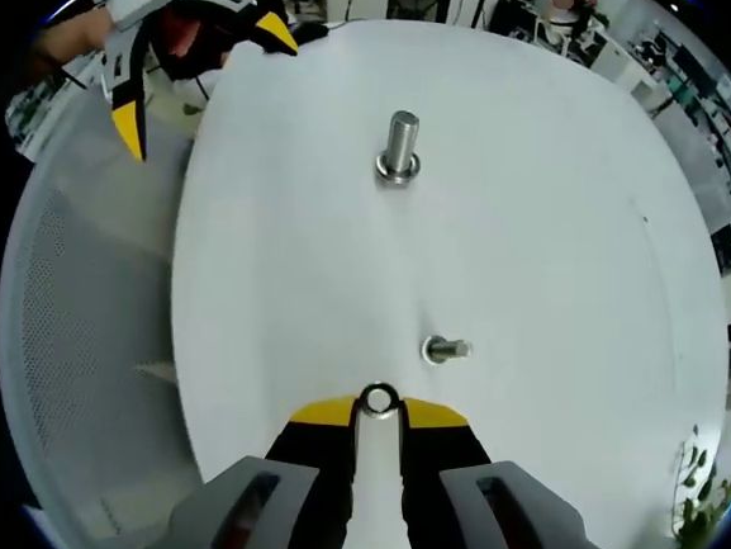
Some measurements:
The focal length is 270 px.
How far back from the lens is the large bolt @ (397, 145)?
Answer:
6.8 inches
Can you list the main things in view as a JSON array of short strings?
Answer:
["white table", "metal bolts", "metal ring-shaped piece", "grippers with yellow-tipped fingers", "grey perforated bin", "green plant"]
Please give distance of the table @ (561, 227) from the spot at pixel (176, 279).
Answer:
14.0 inches
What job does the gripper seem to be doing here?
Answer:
It seems to be picking up or handling small metal hardware on a white table.
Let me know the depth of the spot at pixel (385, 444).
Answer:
6.1 inches
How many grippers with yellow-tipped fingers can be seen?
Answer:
There are two grippers with yellow-tipped fingers.
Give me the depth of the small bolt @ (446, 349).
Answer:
5.5 inches
